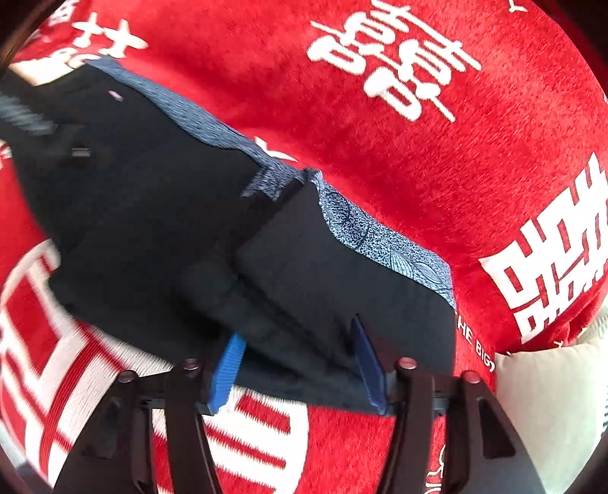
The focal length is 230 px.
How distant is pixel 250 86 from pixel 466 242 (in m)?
0.325

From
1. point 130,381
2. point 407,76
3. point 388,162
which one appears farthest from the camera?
point 388,162

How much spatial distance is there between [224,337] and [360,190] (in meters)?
0.230

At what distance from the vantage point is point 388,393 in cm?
6.5

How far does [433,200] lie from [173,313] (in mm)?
265

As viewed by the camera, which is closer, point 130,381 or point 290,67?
point 130,381

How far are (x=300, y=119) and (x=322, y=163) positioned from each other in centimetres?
5.9

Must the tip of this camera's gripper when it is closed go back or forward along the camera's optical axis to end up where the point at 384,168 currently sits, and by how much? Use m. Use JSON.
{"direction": "forward", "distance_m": 0.100}

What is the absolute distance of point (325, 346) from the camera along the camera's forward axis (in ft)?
0.355

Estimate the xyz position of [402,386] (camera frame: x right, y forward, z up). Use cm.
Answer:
(3.6, 6.6, -4.4)

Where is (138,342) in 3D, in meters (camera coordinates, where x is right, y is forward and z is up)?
(-0.090, 0.103, -0.048)

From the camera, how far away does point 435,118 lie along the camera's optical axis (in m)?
0.169

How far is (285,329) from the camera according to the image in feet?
0.347

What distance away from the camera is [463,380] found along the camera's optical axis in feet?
0.197

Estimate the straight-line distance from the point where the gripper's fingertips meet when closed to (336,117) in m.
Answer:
0.205

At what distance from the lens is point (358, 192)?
266 millimetres

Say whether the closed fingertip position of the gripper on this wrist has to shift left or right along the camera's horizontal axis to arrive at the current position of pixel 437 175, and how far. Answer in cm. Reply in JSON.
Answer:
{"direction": "right", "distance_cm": 14.6}

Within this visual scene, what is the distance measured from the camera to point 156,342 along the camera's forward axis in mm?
105

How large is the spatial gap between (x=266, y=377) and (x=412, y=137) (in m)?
0.240

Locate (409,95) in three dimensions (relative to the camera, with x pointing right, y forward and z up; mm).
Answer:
(106, 166, 156)

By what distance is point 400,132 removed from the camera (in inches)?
7.68

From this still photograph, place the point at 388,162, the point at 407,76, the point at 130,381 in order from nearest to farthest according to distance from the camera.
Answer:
the point at 130,381, the point at 407,76, the point at 388,162

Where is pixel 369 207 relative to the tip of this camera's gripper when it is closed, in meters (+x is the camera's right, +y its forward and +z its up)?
(0.084, 0.142, 0.098)

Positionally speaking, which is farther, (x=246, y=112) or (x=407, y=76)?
(x=246, y=112)

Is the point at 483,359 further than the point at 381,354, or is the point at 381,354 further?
the point at 483,359

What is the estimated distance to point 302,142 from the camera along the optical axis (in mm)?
252

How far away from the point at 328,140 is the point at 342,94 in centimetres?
5.8
